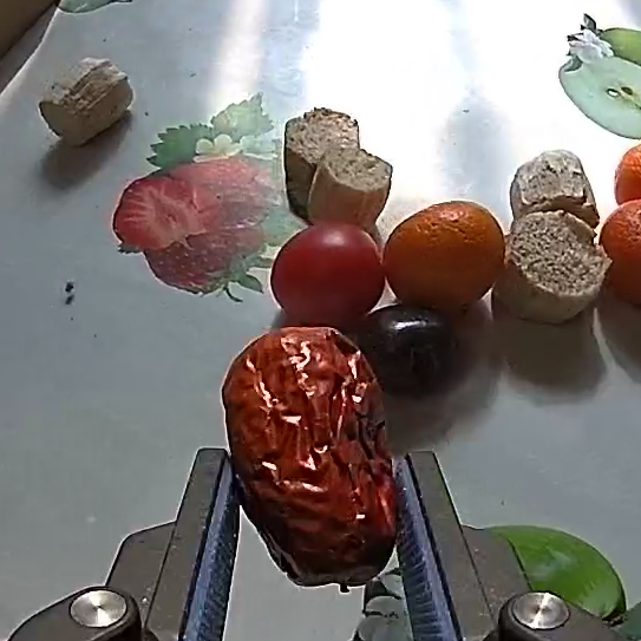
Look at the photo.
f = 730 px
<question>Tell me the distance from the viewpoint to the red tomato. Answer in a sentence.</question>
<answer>It's roughly 0.200 m from the lens.</answer>
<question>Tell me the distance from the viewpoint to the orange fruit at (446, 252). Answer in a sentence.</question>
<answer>It's roughly 0.195 m from the lens.</answer>
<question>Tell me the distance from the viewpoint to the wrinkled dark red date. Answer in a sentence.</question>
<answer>It's roughly 0.115 m from the lens.</answer>
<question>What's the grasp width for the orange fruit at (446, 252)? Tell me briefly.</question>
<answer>Close to 0.034 m.</answer>
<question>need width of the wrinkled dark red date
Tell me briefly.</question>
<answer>Looks like 0.025 m.</answer>
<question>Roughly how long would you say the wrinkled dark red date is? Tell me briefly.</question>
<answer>Roughly 0.043 m.</answer>
